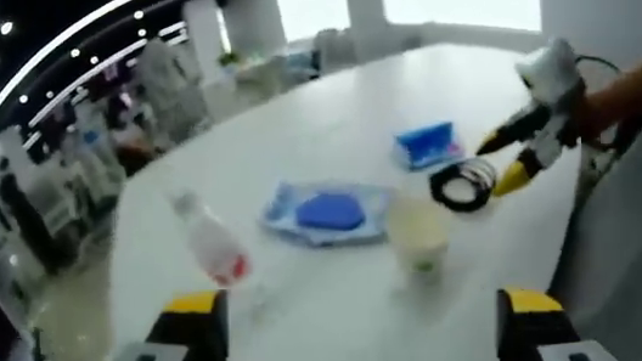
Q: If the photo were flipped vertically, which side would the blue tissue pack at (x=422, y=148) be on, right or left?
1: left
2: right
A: 2
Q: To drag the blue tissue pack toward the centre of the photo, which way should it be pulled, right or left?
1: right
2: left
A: 2
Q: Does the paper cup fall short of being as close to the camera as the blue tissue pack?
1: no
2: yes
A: 1
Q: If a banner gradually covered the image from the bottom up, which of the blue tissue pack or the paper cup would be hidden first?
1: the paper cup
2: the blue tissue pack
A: 1
